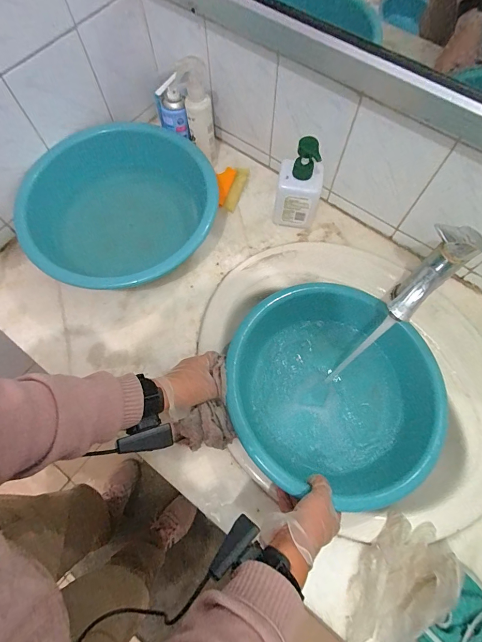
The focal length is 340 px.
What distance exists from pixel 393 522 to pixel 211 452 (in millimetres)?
290

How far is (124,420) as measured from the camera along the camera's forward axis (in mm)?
404

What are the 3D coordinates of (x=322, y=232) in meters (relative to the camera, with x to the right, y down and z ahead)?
(0.169, -0.182, 0.697)

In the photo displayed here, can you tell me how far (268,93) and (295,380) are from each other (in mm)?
530

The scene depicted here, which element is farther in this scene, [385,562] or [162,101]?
[162,101]

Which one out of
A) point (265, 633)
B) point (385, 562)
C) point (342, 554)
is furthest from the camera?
point (342, 554)

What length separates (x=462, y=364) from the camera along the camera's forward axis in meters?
0.595

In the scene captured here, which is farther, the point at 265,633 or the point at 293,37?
the point at 293,37

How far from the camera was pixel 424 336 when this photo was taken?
1.972 ft

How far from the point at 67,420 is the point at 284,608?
1.131 m

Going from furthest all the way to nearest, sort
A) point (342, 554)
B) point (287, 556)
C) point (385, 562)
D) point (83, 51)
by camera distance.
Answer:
1. point (83, 51)
2. point (342, 554)
3. point (385, 562)
4. point (287, 556)

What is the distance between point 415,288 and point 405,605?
0.437 metres

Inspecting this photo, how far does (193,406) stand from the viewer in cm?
49.8

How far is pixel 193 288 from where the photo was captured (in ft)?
2.124

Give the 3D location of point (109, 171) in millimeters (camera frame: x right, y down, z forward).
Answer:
(-269, -307, 694)

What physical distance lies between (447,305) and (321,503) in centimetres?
43.4

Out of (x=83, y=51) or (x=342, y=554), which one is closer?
(x=342, y=554)

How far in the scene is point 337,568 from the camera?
505mm

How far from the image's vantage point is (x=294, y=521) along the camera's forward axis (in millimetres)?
393

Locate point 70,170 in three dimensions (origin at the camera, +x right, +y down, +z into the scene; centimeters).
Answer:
(-33.9, -29.8, 67.2)

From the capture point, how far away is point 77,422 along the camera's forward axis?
357mm

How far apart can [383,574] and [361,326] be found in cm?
37.9

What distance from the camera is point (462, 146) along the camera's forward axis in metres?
0.470
